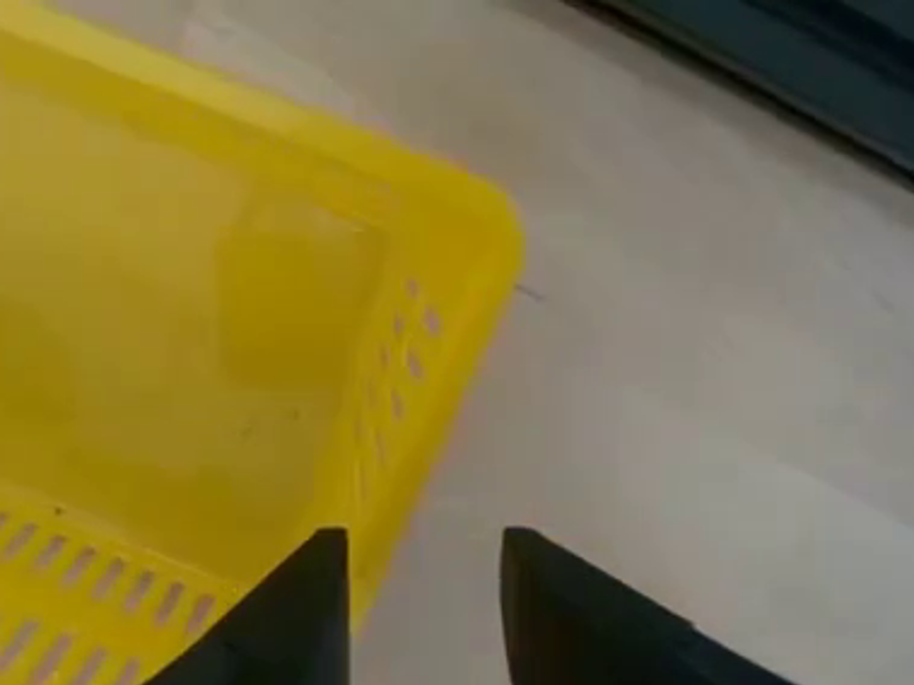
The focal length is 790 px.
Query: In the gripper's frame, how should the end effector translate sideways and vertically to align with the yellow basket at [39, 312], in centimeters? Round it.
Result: Left 7 centimeters, up 2 centimeters
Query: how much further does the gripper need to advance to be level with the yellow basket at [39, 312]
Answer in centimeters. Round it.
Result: About 6 centimeters
